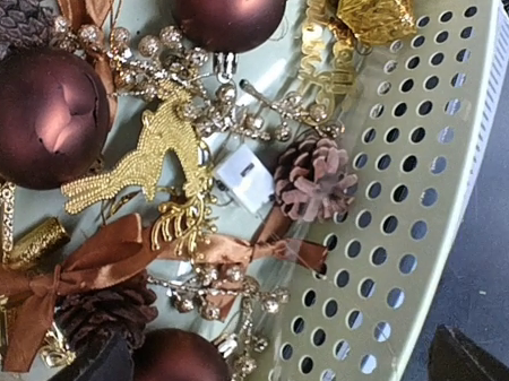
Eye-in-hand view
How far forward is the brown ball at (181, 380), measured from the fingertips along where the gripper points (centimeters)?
That'd be 1.6 cm.

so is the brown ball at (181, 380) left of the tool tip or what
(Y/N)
Y

